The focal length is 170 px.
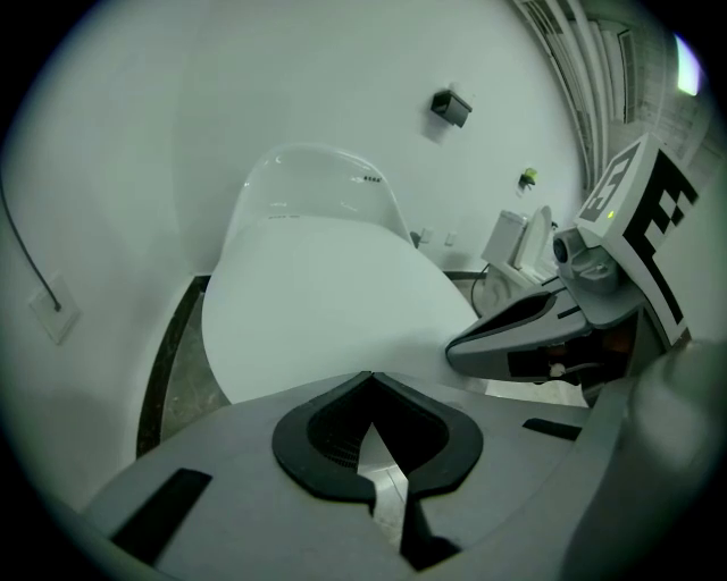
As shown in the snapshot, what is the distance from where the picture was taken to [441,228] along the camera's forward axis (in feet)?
3.449

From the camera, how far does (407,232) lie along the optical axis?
43.8cm

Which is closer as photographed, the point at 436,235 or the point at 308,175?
the point at 308,175

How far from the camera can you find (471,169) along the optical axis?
85.6 cm

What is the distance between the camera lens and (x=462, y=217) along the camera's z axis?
1.069m

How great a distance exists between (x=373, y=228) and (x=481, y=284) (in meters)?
1.597

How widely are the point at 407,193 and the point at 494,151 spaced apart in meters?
0.797

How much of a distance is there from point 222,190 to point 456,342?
0.844m

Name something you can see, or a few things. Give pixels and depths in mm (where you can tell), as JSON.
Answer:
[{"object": "thin cable", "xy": [40, 276]}, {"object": "socket", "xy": [51, 316]}, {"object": "small black box", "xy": [451, 107]}, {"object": "white wall", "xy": [170, 114]}, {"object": "white toilet lid", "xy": [324, 301]}, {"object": "rounded white housing", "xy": [318, 182], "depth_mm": 365}]

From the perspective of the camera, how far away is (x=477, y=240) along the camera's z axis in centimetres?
128.6

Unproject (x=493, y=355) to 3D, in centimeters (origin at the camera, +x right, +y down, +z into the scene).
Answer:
(8.1, 4.3, 9.3)

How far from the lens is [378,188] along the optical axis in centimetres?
43.1

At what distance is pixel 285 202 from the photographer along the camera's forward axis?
0.338m

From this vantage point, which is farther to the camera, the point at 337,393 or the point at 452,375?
the point at 452,375

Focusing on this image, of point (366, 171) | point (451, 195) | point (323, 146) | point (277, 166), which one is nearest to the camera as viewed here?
point (277, 166)

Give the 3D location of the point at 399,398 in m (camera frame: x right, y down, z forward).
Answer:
(0.016, 0.054, 0.076)

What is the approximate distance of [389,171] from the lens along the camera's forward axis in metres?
0.714

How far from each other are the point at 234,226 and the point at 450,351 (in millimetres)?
382
